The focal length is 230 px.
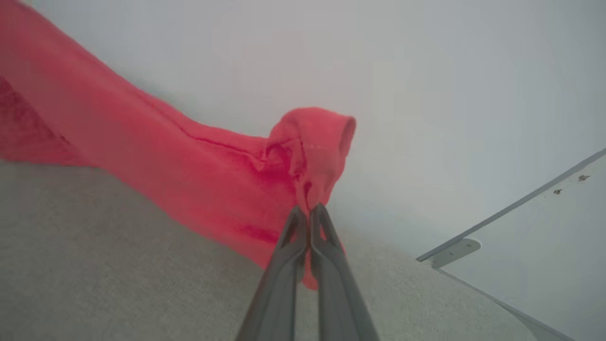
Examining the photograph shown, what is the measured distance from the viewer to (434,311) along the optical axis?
272 mm

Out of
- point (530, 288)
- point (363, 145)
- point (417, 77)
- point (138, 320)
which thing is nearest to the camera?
point (138, 320)

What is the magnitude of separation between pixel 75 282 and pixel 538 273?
78.2 cm

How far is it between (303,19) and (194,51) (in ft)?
0.631

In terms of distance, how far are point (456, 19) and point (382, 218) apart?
357 millimetres

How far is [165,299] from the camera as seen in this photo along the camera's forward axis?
20.8 centimetres

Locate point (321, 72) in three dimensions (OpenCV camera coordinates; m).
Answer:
(0.026, -0.136, 0.326)

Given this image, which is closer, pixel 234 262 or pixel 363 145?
pixel 234 262

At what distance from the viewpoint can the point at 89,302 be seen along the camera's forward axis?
0.192m

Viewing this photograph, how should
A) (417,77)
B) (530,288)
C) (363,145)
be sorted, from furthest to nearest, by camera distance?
(530,288) > (363,145) > (417,77)

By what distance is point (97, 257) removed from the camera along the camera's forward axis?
0.215 metres

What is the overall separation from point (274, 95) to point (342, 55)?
4.96 inches

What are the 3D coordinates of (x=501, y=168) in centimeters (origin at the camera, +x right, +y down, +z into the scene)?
(28.7, -0.2, 33.1)

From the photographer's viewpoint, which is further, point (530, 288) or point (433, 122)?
point (530, 288)

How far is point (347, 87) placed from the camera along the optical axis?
1.074 feet

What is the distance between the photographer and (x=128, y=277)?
0.211m

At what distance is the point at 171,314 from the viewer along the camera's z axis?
20.2 cm

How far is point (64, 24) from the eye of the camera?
0.414m

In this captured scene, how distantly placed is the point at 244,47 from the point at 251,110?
10.3 centimetres

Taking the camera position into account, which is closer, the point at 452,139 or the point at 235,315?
the point at 235,315

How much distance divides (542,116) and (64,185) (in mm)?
561

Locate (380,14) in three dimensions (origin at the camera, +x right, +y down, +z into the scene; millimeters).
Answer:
(87, -174, 257)

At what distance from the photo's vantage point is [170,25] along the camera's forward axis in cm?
35.1
